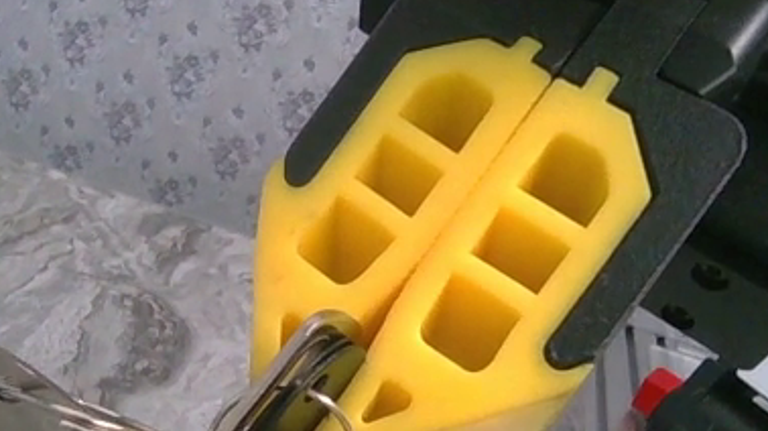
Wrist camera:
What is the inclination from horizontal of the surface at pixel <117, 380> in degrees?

0

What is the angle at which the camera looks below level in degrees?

25

